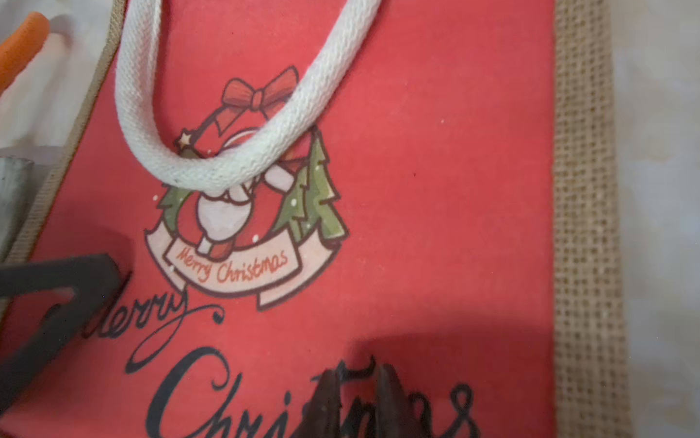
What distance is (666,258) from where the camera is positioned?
0.084 meters

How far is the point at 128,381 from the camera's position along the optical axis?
140 millimetres

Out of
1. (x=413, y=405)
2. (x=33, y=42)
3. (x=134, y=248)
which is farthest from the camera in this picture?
(x=33, y=42)

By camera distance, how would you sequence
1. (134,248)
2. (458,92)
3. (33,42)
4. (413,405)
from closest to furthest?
(413,405) < (458,92) < (134,248) < (33,42)

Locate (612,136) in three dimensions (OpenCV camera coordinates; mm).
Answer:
(71, -21, 86)

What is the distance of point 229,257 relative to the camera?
0.438ft

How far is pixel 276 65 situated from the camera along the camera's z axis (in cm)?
14.4

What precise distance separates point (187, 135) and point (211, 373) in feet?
0.334

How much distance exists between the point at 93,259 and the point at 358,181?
0.394 feet

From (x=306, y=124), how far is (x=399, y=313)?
7.2 centimetres

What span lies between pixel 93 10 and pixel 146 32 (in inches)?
6.40

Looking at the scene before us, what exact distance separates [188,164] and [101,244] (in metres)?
0.071

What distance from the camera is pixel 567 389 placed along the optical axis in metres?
0.080

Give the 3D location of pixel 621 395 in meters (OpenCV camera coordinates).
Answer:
(0.063, 0.038, 0.076)

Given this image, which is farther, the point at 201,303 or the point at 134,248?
the point at 134,248

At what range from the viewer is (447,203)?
0.327ft

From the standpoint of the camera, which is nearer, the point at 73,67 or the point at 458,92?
the point at 458,92

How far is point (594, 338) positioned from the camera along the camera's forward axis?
7.9 centimetres

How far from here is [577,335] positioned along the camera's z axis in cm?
8.1

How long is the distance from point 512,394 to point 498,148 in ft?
0.205

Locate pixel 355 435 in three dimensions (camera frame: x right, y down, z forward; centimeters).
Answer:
(0.2, 5.8, 9.8)

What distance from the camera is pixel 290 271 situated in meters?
0.120

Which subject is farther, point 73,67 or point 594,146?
point 73,67
